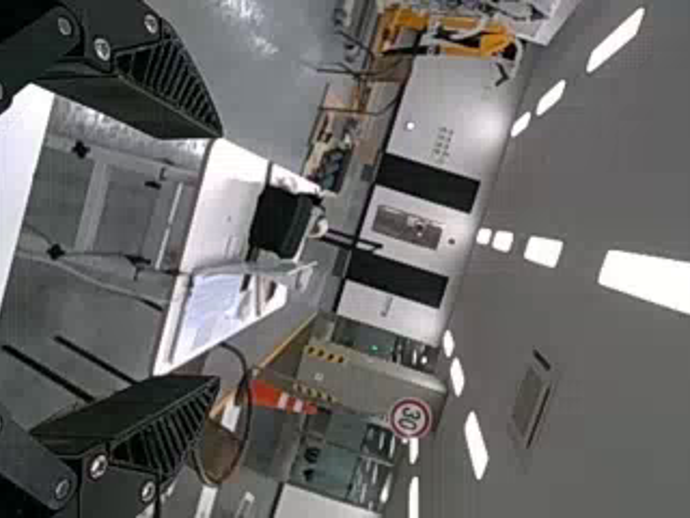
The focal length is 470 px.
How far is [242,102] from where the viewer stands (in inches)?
115.16

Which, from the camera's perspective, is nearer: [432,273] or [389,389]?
[389,389]

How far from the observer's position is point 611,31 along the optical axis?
4.826m

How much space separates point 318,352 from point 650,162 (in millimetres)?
5596

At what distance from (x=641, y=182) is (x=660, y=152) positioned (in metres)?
0.243

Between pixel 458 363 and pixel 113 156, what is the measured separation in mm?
6723

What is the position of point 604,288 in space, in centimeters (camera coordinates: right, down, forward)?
(192.0, 21.6, 327.6)

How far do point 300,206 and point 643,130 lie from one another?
3.203m

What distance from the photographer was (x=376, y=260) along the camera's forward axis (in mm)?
8940

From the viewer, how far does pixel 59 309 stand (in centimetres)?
192.1

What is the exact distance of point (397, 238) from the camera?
29.152 feet

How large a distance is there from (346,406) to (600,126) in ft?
17.035

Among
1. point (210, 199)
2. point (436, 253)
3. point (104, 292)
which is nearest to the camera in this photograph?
point (210, 199)

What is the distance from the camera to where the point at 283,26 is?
319.6 centimetres

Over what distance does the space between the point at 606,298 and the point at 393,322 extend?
5940 mm

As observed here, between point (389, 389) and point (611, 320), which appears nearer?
point (611, 320)

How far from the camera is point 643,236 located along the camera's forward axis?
2.953 m

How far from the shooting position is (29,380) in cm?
185.9

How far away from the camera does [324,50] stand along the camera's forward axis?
413.3cm

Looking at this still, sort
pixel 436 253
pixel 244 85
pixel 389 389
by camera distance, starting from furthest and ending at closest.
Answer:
pixel 436 253 → pixel 389 389 → pixel 244 85

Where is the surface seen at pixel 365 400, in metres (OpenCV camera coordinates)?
(0.347, 2.261, 7.468)

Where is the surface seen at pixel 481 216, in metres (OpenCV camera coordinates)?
(2.626, -0.803, 8.711)

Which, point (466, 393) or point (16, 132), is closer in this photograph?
point (16, 132)
